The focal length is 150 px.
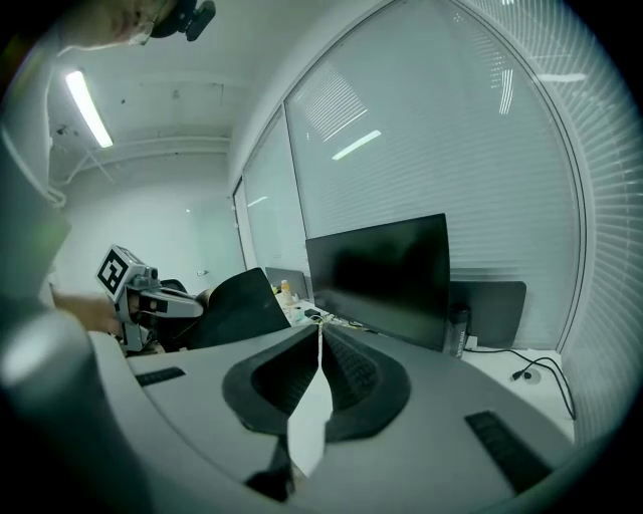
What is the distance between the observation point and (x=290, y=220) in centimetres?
109.7

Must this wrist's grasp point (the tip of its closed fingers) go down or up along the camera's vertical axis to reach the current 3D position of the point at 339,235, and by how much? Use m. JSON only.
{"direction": "up", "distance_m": 0.122}

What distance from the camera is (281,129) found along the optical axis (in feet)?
3.292

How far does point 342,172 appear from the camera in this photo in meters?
0.686

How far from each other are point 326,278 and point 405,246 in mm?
386

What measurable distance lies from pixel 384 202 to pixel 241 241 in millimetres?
2762

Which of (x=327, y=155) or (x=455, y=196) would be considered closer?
(x=455, y=196)

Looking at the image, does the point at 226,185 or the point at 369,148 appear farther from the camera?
the point at 226,185

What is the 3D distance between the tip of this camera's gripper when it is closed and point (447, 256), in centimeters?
33.8

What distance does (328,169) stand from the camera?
74.6cm

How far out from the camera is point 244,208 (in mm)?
2153

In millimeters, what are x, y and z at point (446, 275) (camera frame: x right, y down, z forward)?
(282, 49, 290)

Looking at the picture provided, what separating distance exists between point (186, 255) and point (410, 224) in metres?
3.225

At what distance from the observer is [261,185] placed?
143.3cm

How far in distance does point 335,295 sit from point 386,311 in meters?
0.244

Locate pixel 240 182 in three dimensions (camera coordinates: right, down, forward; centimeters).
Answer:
(-136.0, -119.0, 219.9)

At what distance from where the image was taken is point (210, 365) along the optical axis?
4.2 cm

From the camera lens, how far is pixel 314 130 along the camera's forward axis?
75.0 centimetres

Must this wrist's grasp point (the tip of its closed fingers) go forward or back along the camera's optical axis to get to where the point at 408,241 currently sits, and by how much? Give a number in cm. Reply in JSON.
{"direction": "forward", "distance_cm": 24.9}

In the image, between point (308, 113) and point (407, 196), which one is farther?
point (308, 113)

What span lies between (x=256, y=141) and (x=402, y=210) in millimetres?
1662

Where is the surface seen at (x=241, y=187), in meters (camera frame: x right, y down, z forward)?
(-1.301, -1.072, 2.152)

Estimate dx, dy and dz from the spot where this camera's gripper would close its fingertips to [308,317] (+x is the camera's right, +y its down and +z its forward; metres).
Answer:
(-0.070, 0.297, 0.688)

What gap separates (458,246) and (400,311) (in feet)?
0.950

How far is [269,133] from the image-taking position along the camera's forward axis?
1.167m

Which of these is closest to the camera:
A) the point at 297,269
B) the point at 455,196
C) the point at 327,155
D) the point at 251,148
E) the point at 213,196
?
the point at 455,196

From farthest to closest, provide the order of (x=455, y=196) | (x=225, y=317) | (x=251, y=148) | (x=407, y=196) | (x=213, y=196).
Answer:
(x=213, y=196), (x=251, y=148), (x=407, y=196), (x=455, y=196), (x=225, y=317)
